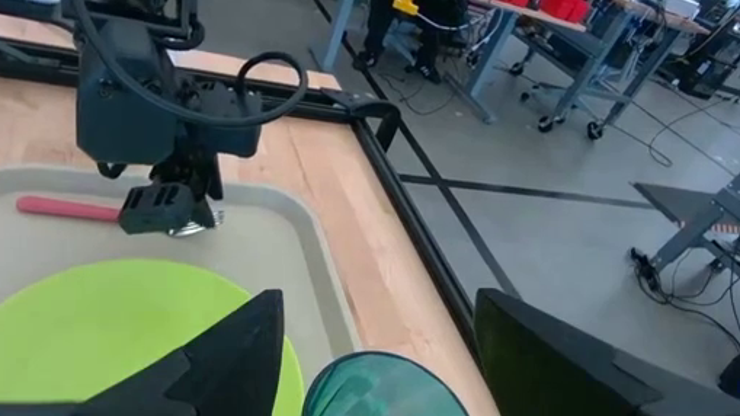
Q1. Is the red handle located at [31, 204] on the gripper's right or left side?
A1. left

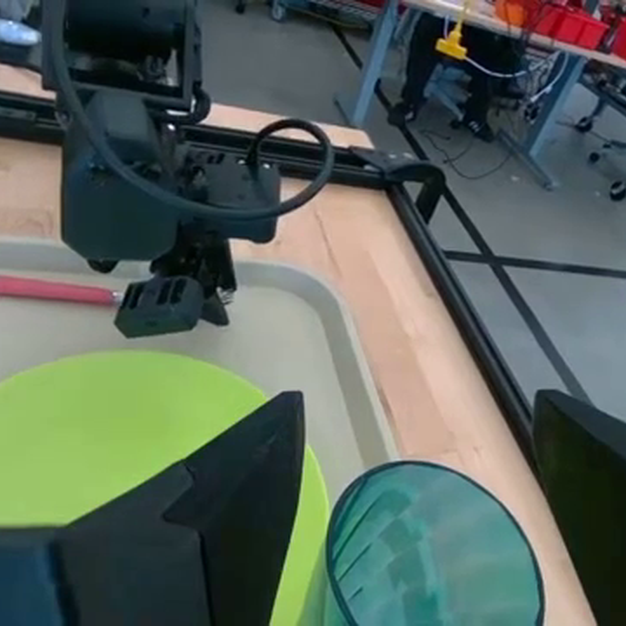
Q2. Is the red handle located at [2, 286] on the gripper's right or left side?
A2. left

